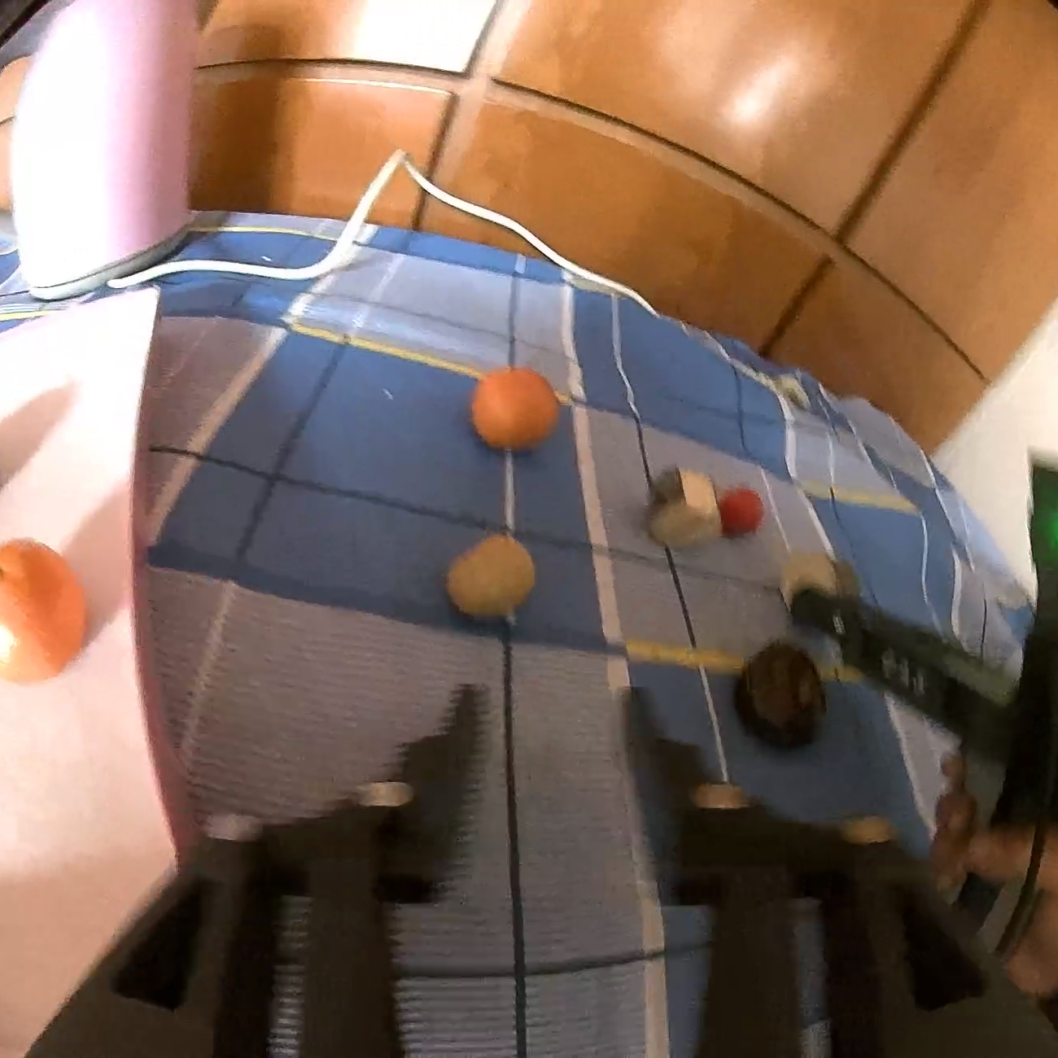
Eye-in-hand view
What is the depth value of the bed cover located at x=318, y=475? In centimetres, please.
17 centimetres
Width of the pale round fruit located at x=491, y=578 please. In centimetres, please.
3 centimetres
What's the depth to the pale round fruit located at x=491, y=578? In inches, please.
6 inches
